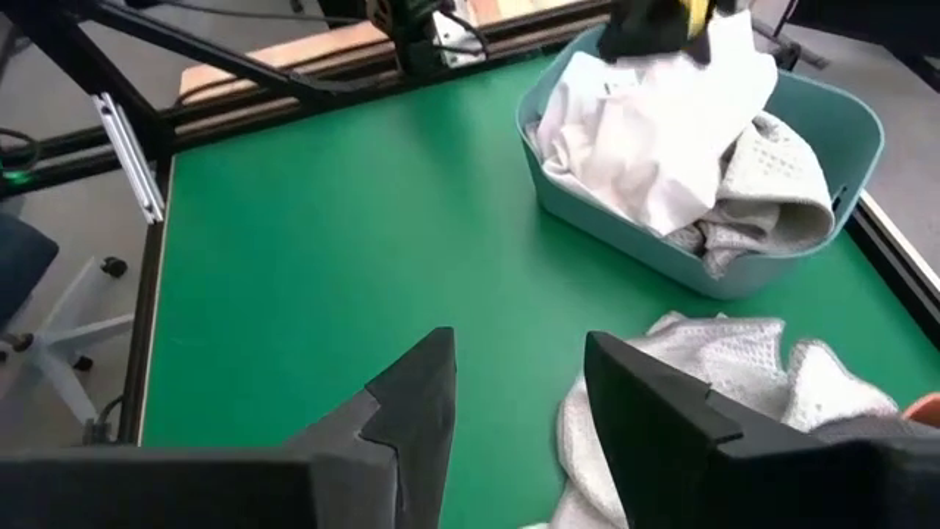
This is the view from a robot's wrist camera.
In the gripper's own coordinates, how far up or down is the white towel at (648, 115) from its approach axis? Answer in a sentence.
The gripper's vertical error to the white towel at (648, 115), expressed in its own frame, is 3.5 centimeters up.

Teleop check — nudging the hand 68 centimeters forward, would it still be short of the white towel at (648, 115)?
No.

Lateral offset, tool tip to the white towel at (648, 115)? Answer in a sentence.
In the left-right direction, the white towel at (648, 115) is displaced from the claw by 13.6 centimeters right.

